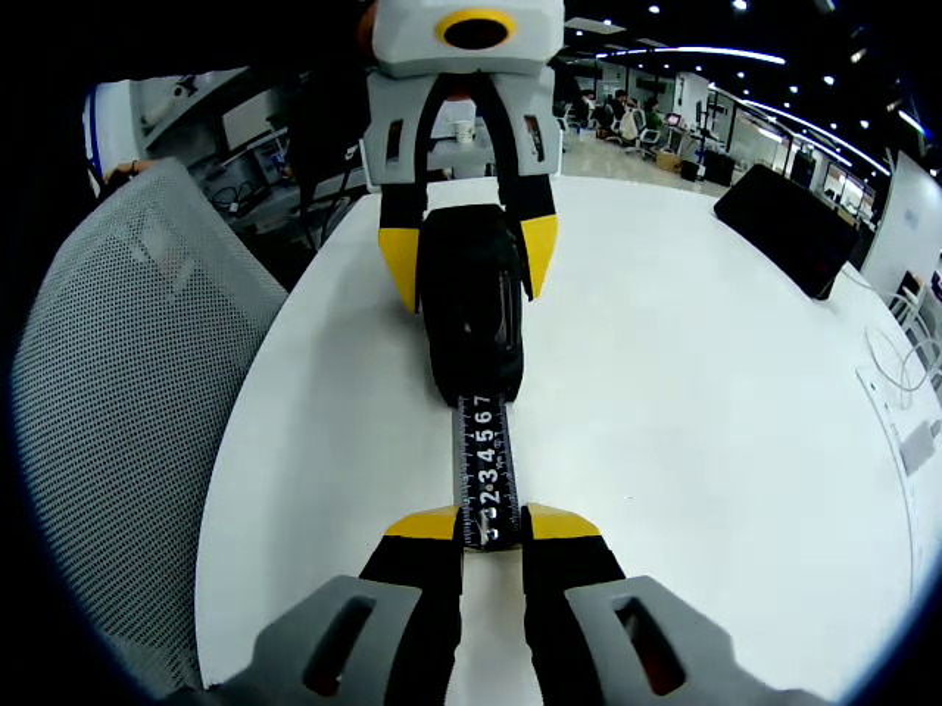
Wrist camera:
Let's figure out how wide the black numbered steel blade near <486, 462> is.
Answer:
0.023 m.
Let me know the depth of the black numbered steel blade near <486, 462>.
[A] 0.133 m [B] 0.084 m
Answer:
[A]
